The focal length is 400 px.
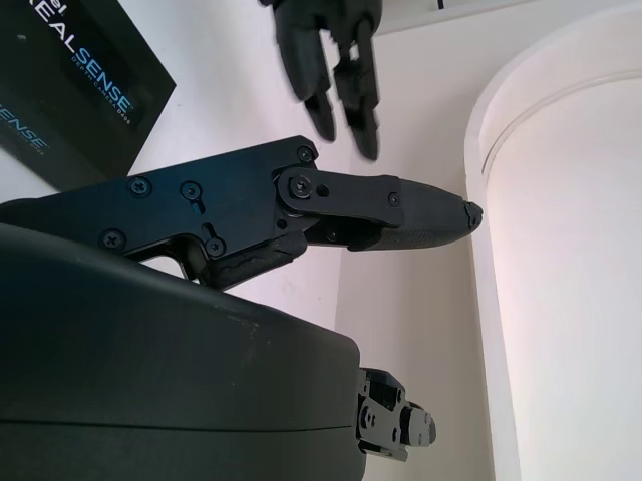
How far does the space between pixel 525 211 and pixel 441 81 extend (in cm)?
51.8

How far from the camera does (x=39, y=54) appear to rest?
0.575 feet

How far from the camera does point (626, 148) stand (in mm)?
920

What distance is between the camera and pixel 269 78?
0.498m

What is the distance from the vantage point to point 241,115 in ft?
1.394

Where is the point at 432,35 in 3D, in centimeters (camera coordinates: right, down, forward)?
(34.6, -69.0, 130.9)

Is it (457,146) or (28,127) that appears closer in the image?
(28,127)

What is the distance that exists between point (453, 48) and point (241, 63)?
1.054m

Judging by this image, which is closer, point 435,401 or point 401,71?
point 435,401

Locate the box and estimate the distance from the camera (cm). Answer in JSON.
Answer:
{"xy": [70, 99], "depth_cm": 18.8}

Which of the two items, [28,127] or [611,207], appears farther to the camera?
[611,207]

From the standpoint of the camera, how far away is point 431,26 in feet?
4.354

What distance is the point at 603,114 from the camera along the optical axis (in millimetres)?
978

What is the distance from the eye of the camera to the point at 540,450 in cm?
70.7

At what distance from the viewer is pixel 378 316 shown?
3.108 ft

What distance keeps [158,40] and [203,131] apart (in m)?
0.079

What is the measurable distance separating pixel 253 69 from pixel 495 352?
57.0 centimetres

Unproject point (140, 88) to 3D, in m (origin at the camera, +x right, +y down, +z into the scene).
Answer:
(-0.112, -0.091, 0.233)
